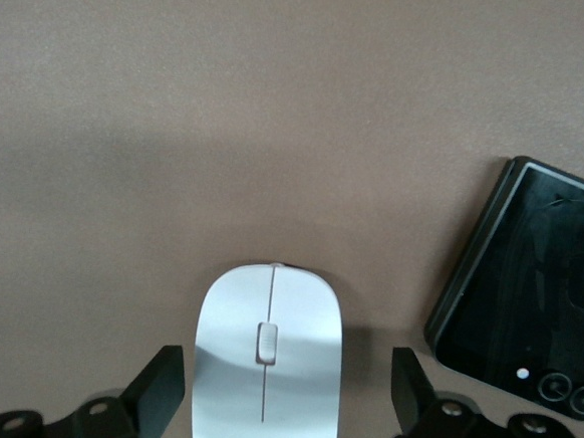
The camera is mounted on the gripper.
Given the white oval mouse located at (x=270, y=325) and the phone located at (x=531, y=315), the closer one to the gripper is the white oval mouse.
